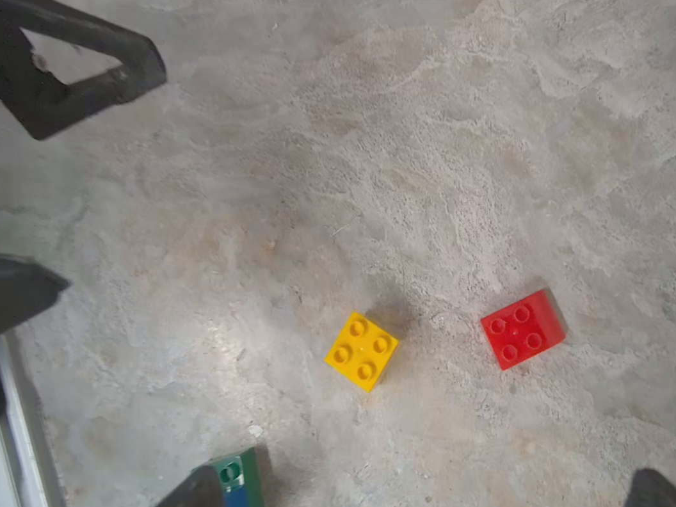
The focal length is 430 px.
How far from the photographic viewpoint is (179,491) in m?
0.093

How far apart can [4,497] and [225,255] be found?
19.9 cm

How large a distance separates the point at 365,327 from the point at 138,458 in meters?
0.178

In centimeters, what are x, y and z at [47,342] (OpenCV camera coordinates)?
(-19.3, 5.6, 35.0)

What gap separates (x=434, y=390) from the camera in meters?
0.275

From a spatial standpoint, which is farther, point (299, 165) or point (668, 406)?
point (299, 165)

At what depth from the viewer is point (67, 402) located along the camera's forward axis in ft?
1.113

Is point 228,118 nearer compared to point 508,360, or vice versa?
point 508,360

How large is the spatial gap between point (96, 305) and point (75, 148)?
113 mm

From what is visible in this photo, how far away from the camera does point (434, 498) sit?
0.266 meters

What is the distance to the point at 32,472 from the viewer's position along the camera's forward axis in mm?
335

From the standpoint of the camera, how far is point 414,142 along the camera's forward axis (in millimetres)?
304

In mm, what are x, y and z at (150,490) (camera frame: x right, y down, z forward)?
(-114, 141, 315)

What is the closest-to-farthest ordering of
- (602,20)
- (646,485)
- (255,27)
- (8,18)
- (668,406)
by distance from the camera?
(646,485) → (8,18) → (668,406) → (602,20) → (255,27)

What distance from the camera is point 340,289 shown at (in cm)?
30.1

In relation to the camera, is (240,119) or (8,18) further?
(240,119)

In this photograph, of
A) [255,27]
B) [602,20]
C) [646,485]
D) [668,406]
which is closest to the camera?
[646,485]

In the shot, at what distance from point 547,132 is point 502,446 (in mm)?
199

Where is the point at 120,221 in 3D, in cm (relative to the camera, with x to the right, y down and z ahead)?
(-15.1, -2.3, 35.1)

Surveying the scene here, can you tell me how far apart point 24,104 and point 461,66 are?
9.77 inches

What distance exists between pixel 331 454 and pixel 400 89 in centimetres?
23.9

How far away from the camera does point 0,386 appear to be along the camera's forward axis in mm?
349

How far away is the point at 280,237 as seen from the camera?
0.318m
